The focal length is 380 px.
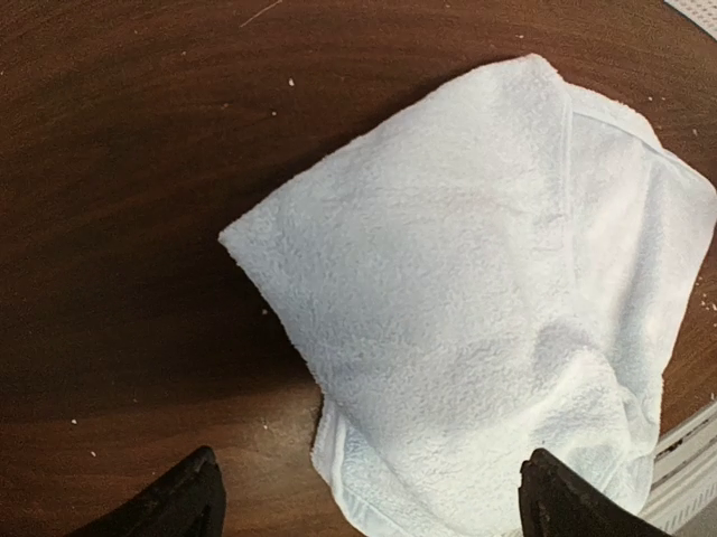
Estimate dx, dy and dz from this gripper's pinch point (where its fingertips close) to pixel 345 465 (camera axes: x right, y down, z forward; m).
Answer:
(-0.013, 0.042, 0.084)

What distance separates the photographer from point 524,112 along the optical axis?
19.3 cm

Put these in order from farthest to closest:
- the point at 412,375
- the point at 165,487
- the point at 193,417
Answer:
1. the point at 193,417
2. the point at 412,375
3. the point at 165,487

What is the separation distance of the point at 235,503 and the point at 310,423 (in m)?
0.070

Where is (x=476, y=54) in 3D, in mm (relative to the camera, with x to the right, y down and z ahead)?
(69, -144, 205)

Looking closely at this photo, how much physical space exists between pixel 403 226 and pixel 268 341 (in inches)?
3.53

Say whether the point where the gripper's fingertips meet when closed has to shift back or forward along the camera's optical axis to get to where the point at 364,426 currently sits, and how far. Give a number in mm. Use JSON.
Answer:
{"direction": "forward", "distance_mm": 63}

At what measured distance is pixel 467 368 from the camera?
158mm

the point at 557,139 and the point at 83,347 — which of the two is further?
the point at 557,139

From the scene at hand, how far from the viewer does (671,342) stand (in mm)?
214

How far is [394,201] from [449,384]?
0.082 m

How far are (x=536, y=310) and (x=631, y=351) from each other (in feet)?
0.299

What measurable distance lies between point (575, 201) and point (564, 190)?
12 mm

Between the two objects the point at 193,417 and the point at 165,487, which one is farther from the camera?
the point at 193,417

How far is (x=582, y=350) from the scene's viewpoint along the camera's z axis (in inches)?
6.87

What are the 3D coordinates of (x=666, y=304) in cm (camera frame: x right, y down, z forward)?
(21.0, 1.8, 20.9)

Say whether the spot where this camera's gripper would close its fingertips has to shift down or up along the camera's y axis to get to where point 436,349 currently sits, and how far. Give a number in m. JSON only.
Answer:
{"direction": "up", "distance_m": 0.023}

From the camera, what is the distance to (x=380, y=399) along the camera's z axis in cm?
15.4

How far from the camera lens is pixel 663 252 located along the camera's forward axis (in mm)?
213

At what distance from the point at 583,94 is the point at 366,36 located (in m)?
0.147

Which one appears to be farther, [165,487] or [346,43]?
[346,43]

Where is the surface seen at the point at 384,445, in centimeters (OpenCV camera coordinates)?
(0.7, 7.2, 15.4)

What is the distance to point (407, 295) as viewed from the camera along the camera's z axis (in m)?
0.156

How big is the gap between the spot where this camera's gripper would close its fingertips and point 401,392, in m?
0.063

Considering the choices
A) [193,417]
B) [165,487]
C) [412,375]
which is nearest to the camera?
[165,487]

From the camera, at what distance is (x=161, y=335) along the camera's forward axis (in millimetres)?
178

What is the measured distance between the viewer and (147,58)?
0.576 feet
